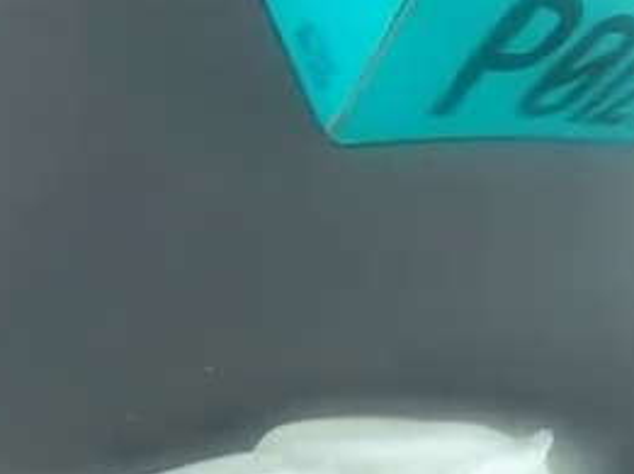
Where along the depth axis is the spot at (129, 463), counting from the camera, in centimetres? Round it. I'd say 18 centimetres.
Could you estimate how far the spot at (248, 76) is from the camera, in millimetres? 290 millimetres.
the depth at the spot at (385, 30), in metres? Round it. Approximately 0.21 metres.
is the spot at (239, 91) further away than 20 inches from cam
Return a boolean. false
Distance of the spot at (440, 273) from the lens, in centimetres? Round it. The spot at (440, 273) sits about 27 centimetres away.
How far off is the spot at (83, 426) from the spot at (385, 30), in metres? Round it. That's roughly 0.21 metres.
